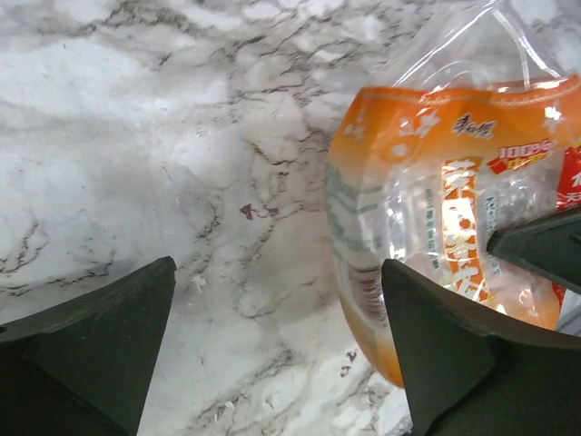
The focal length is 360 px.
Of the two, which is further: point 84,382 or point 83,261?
point 83,261

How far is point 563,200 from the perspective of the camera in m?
0.177

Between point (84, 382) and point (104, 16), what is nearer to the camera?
point (84, 382)

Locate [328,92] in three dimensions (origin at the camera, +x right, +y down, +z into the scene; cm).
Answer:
(2.2, -8.2, 22.2)

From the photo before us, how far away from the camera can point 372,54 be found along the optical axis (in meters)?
0.241

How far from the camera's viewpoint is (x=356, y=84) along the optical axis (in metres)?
0.235

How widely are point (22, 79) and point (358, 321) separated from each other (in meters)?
0.174

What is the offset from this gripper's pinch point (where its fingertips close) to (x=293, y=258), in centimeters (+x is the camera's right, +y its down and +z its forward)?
(0.7, 0.3, 7.1)

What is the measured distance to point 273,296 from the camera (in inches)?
8.43

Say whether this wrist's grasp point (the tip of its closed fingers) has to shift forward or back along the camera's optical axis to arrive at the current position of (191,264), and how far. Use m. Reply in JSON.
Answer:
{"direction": "forward", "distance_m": 0.035}

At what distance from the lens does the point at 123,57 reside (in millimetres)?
157

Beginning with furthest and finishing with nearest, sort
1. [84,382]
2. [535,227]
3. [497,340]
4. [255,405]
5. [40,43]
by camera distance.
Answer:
1. [255,405]
2. [535,227]
3. [40,43]
4. [84,382]
5. [497,340]

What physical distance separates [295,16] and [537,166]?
15.2 cm

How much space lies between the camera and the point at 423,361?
0.337ft

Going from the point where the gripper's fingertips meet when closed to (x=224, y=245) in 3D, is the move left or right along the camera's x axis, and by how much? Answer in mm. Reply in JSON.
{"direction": "left", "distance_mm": 31}

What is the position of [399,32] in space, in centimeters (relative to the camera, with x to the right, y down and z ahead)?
(7.6, -13.7, 25.4)

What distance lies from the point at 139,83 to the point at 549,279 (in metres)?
0.216

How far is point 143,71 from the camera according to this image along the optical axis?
0.533 ft

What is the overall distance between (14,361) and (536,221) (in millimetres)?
198

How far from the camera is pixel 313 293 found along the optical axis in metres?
0.231

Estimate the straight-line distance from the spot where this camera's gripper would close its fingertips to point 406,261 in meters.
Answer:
0.058

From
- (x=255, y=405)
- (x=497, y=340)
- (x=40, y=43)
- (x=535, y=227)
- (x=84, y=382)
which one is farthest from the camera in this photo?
(x=255, y=405)

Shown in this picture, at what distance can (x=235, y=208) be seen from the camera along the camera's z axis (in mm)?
195

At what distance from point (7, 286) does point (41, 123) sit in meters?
0.067

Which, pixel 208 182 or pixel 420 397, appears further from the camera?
pixel 208 182

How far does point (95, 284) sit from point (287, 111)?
0.135 meters

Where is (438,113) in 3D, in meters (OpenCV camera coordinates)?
(0.057, -0.043, 0.139)
